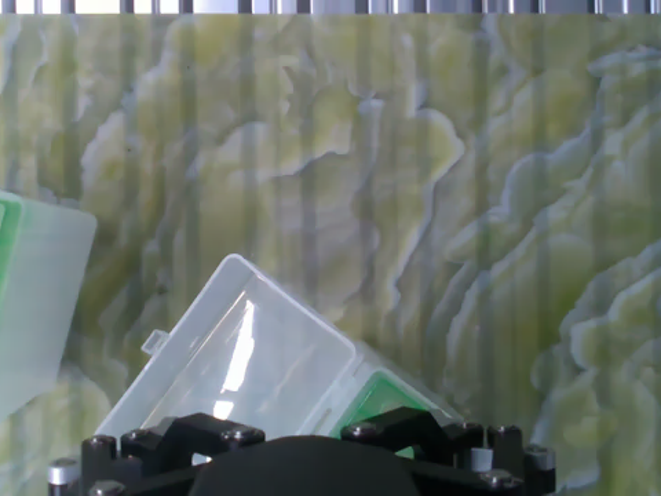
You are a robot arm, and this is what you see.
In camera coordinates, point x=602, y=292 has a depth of 43.6 cm.
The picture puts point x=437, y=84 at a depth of 43.0 cm.
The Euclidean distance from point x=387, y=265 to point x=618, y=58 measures 21.4 cm.
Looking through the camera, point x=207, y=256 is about 42.4 cm away.
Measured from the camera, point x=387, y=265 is 42.9 cm away.
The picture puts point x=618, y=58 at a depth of 43.6 cm.
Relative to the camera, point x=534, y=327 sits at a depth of 43.4 cm.
